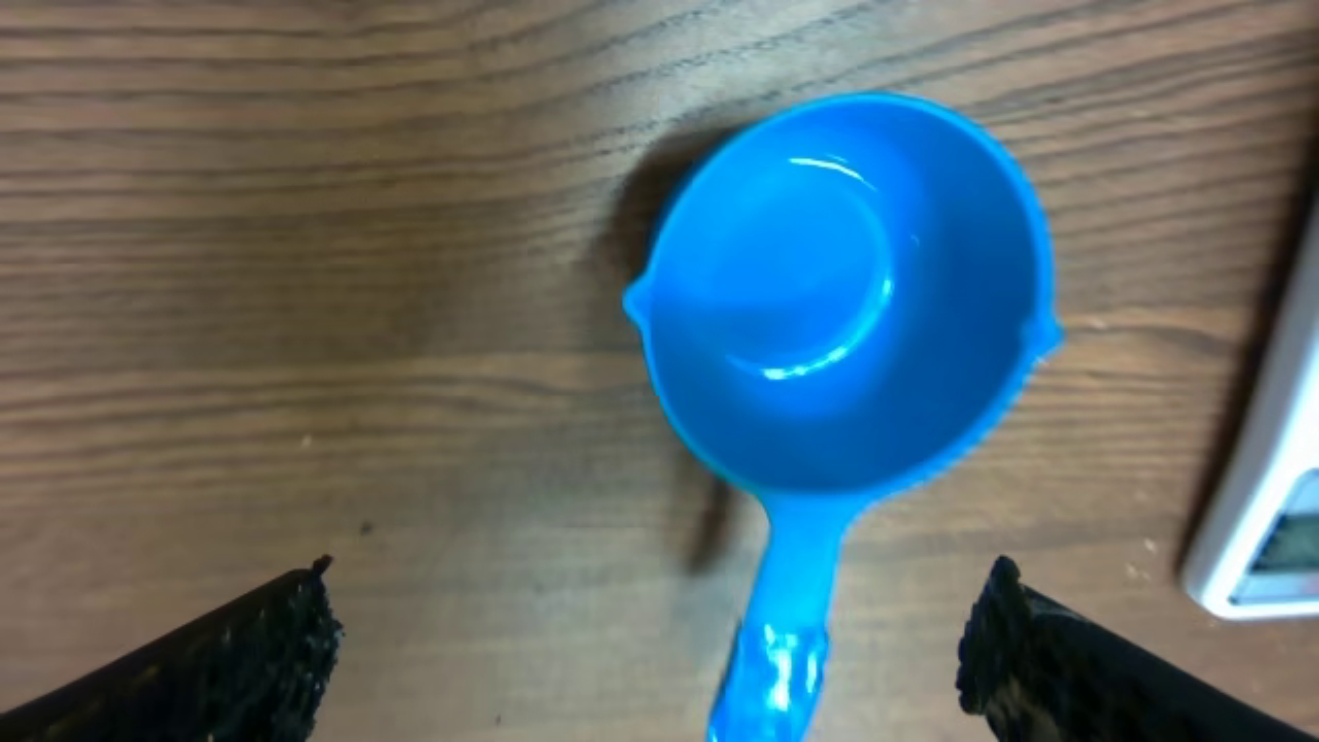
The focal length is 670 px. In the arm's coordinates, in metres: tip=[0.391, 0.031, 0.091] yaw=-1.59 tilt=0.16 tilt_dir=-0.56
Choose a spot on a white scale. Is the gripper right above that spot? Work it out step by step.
White scale: at (1252, 557)
Where the gripper would land: (630, 380)
Error right in the picture: about 0.197 m
Error up in the picture: about -0.058 m
Picture right, in the arm's axes = (cos(yaw), sin(yaw)) = (cos(-1.59), sin(-1.59)) = (-0.019, -1.000)
Picture up, in the arm's axes = (-sin(yaw), cos(yaw)) = (1.000, -0.019)
Move = error right * picture right + error up * picture up = 0.197 * (-0.019, -1.000) + (-0.058) * (1.000, -0.019) = (-0.062, -0.196) m
Goal = tip + move = (0.391, 0.031) + (-0.062, -0.196) = (0.329, -0.165) m
Distance to move = sqrt((-0.062)^2 + (-0.196)^2) = 0.206 m
Lined up (within 0.02 m)? 0.206 >= 0.02, so no
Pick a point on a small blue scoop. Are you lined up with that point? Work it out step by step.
Small blue scoop: at (839, 299)
Where the gripper would land: (630, 380)
Error right in the picture: about 0.058 m
Error up in the picture: about 0.023 m
Picture right, in the arm's axes = (cos(yaw), sin(yaw)) = (cos(-1.59), sin(-1.59)) = (-0.019, -1.000)
Picture up, in the arm's axes = (-sin(yaw), cos(yaw)) = (1.000, -0.019)
Move = error right * picture right + error up * picture up = 0.058 * (-0.019, -1.000) + 0.023 * (1.000, -0.019) = (0.022, -0.058) m
Goal = tip + move = (0.391, 0.031) + (0.022, -0.058) = (0.413, -0.027) m
Distance to move = sqrt(0.022^2 + (-0.058)^2) = 0.062 m
Lined up (within 0.02 m)? 0.062 >= 0.02, so no
